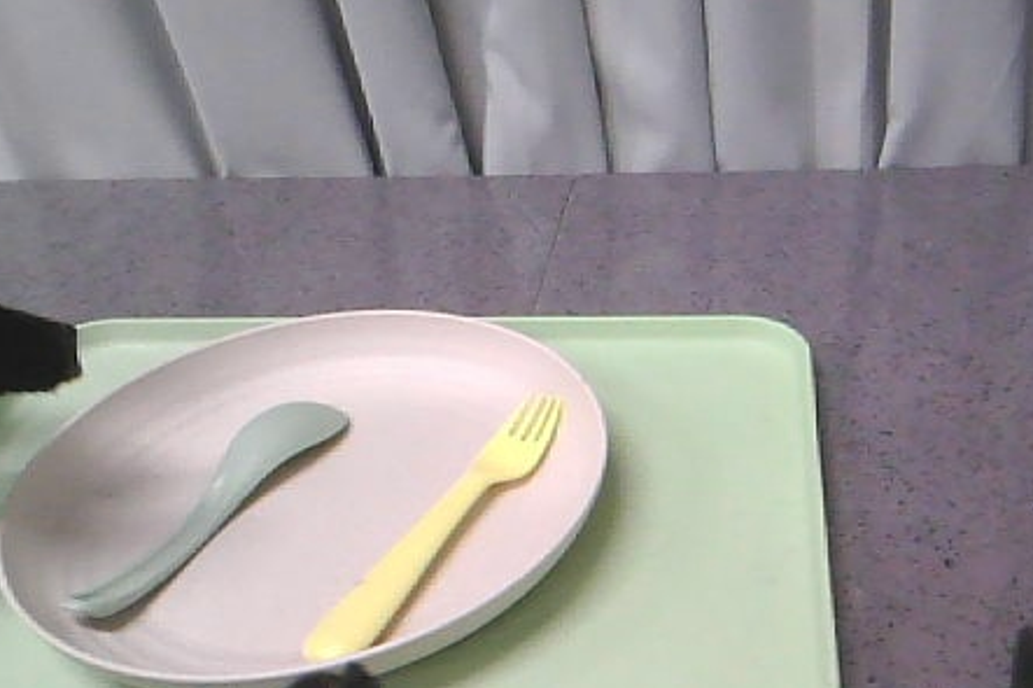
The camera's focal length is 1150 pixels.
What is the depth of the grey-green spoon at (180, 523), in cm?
45.6
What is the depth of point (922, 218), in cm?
65.6
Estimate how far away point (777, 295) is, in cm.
59.1
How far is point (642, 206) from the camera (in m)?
0.684
